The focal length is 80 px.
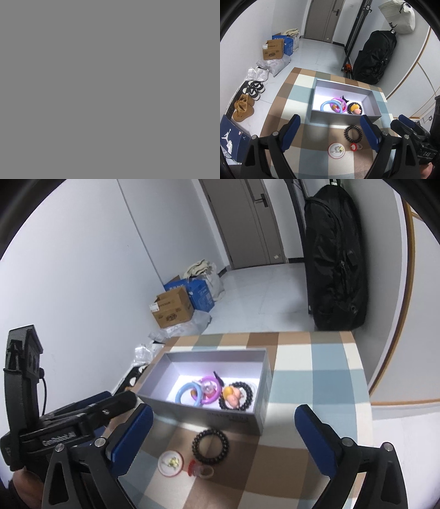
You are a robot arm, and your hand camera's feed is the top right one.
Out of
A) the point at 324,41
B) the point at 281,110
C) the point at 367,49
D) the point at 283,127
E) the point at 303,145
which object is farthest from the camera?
the point at 324,41

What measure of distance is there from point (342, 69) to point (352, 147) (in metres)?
1.092

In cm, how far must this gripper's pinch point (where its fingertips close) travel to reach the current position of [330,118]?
5.4

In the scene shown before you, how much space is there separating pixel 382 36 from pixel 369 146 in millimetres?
559

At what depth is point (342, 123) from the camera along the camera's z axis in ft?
0.677

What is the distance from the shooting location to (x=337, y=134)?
7.79 inches

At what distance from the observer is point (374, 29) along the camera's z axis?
0.648 m

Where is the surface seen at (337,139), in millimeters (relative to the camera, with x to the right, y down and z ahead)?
(20, 113, 188)

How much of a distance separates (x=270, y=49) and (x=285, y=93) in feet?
2.923

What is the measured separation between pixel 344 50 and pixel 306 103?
2.185m

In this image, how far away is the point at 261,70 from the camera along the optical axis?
2.300ft

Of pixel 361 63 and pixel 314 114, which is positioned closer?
pixel 314 114

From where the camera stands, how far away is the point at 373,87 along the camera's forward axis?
0.381 m

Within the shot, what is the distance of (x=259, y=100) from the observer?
0.579 m

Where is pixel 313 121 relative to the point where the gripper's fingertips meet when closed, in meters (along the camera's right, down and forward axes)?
(-0.039, 0.032, 0.065)

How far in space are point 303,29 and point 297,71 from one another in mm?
2343

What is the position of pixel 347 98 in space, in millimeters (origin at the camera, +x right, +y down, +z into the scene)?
(57, 15, 276)

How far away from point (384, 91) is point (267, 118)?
2.030ft

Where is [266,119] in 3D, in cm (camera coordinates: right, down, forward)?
(-16.1, 6.6, 16.5)

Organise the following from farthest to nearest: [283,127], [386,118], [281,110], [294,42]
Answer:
[294,42] > [386,118] > [281,110] > [283,127]

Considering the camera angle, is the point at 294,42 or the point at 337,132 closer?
the point at 337,132

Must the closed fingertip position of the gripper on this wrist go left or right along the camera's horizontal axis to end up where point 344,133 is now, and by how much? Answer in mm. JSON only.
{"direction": "right", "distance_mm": 38}

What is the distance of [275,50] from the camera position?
737 millimetres

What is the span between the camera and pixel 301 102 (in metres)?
0.232

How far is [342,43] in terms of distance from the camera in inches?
84.70

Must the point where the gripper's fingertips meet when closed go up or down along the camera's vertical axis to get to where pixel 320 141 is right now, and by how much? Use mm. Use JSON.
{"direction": "down", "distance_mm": 75}

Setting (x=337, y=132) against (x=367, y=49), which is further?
(x=367, y=49)
